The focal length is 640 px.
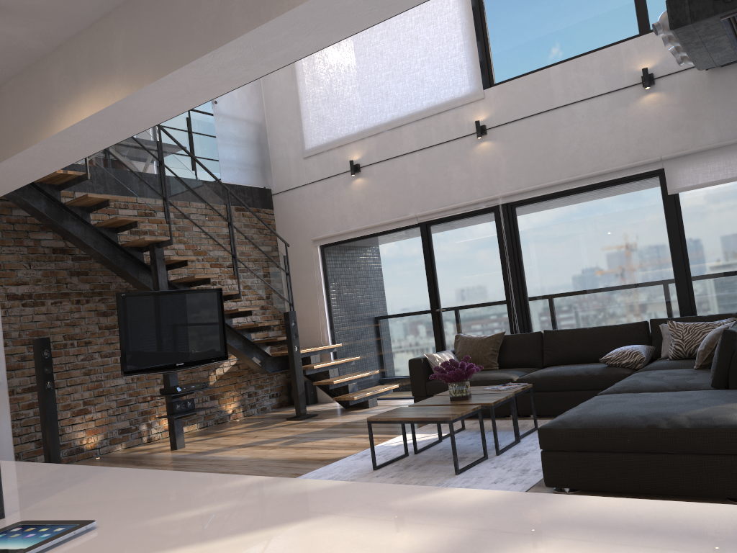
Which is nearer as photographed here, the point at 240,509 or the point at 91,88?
the point at 240,509

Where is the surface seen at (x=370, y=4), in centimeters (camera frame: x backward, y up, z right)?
(-249, 110, 1)

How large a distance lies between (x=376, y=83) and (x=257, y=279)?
2.80 m

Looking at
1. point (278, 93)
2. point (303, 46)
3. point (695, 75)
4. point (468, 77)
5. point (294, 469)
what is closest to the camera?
point (303, 46)

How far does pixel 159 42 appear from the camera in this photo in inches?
115

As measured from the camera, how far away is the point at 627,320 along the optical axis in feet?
20.2

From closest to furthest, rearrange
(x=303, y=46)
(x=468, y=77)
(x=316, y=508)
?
(x=316, y=508) → (x=303, y=46) → (x=468, y=77)

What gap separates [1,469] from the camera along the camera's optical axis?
6.08ft

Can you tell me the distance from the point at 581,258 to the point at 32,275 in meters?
5.32

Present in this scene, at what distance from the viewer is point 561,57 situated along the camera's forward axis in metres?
6.45

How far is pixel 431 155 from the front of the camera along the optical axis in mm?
7286

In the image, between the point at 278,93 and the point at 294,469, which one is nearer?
the point at 294,469

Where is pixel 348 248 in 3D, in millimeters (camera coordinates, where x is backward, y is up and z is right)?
(-8115, 477, -252)

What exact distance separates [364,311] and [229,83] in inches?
202

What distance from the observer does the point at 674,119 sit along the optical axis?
19.0 feet

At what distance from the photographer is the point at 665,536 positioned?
76cm

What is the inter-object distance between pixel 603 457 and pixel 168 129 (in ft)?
20.8

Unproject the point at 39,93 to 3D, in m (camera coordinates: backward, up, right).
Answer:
(-3.56, 1.07, -1.83)

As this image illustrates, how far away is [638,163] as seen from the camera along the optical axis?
5943 millimetres

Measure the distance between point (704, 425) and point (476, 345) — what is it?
345cm

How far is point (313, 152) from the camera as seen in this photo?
27.2ft

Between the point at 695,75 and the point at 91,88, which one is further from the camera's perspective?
the point at 695,75

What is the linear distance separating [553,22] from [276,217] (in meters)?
4.23
